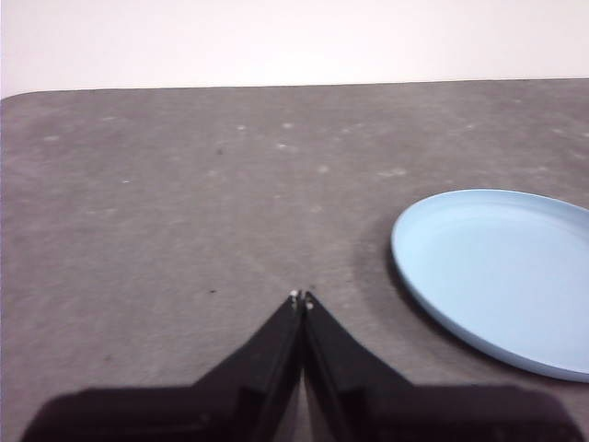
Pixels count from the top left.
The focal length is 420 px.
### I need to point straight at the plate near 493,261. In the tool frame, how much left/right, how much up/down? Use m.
Right: 0.149 metres, then down: 0.074 metres.

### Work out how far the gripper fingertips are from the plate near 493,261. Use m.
About 0.254 metres.

